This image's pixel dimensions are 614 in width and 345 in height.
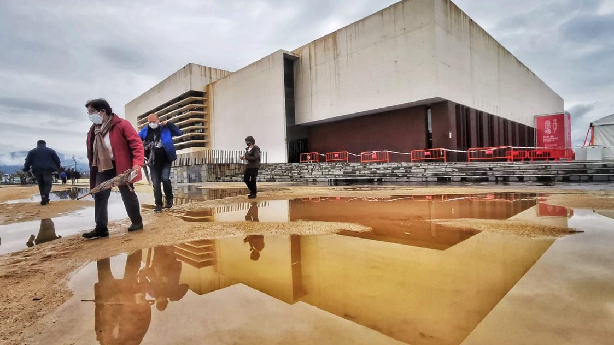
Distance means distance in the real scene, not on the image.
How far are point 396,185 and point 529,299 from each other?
919 cm

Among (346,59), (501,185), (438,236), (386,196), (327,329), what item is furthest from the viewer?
(346,59)

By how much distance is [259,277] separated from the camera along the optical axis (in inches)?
87.9

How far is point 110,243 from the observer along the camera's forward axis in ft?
11.7

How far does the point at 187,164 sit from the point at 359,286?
2256 centimetres

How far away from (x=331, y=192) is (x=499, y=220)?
5200 millimetres

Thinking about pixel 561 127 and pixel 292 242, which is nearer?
pixel 292 242

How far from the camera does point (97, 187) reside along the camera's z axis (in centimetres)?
387

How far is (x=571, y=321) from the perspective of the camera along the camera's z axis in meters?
1.41

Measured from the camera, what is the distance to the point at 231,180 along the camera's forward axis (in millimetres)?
20193

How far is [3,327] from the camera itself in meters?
1.69

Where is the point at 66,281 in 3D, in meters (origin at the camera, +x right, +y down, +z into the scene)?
(-1.82, 0.83, 2.37)

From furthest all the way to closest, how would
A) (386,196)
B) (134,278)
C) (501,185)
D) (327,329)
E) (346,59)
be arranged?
(346,59)
(501,185)
(386,196)
(134,278)
(327,329)

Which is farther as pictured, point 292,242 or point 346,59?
point 346,59

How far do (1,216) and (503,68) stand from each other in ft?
103

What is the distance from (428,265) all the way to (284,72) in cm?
2570

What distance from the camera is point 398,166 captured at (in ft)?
46.6

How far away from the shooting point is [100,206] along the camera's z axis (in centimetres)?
397

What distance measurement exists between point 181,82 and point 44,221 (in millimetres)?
33034

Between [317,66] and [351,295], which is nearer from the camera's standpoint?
[351,295]

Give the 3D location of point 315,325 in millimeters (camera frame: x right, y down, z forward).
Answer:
(44, 759, 1523)

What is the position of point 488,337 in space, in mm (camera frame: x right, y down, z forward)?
(797, 725, 1326)

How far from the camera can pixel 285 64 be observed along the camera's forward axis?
2660cm
